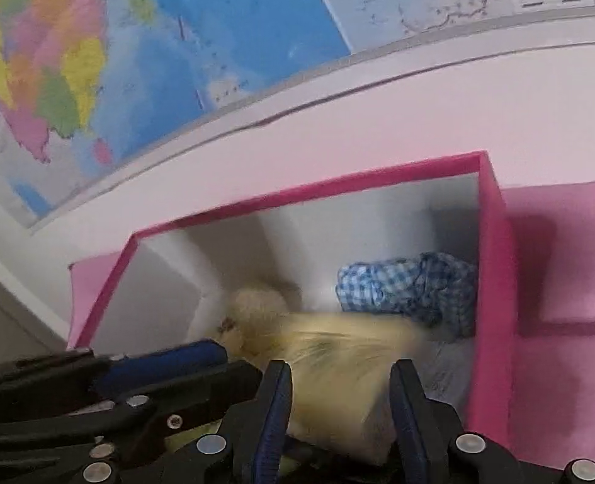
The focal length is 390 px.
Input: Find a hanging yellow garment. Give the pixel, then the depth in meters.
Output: I don't see the hanging yellow garment anywhere in the frame.
Input: what is distance of pixel (103, 112) to the camera
Output: 0.300 meters
Input: Locate the box with one point.
Output: (314, 194)
Input: Please identify which of pixel (116, 417) and pixel (36, 242) is nearest the camera.
Output: Pixel (116, 417)
